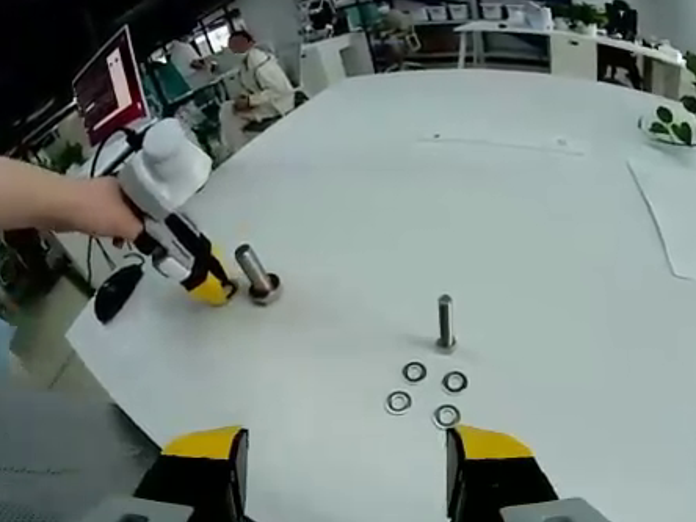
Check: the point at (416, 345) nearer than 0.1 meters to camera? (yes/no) no
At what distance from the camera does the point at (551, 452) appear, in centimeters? about 16.8 centimeters
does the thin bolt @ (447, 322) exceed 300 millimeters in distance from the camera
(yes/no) no
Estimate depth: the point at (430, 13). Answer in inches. about 155.0 inches
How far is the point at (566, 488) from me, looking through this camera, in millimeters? about 145 millimeters
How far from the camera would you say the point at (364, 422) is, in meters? about 0.226 meters
